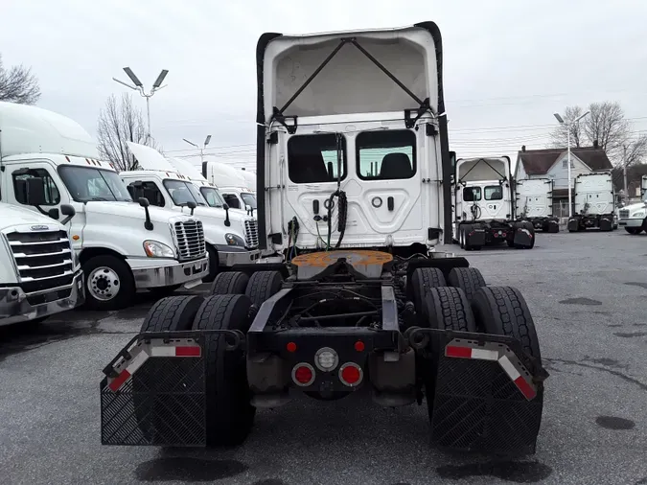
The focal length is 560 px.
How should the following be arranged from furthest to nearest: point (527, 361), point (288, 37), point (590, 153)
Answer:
point (590, 153), point (288, 37), point (527, 361)

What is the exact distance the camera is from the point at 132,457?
3.80 meters

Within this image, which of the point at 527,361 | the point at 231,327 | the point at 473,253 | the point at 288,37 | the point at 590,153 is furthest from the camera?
the point at 590,153

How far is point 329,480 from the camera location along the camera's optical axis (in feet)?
11.2

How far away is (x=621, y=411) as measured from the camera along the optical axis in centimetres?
438

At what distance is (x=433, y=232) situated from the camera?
6.58 metres

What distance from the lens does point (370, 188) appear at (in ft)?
21.8

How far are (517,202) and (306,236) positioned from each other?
25061mm

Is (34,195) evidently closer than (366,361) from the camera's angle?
No

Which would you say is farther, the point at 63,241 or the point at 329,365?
the point at 63,241

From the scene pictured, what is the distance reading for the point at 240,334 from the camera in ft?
11.4

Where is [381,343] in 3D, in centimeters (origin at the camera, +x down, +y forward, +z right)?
(61, 333, 34)

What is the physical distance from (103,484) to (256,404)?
3.44 ft

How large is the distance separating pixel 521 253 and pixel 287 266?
14.3 metres

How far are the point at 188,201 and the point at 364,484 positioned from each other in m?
10.8

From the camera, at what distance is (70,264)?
304 inches

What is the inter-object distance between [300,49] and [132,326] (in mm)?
4651

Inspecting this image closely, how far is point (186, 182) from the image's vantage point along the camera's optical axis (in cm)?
1389

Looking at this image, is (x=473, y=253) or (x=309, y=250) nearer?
(x=309, y=250)

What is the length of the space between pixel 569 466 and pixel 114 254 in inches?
313

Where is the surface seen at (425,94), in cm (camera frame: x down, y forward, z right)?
(-175, 658, 120)

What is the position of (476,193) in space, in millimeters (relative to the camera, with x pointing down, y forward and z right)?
(-1919, 21594, 5963)

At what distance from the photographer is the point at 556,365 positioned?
570 centimetres
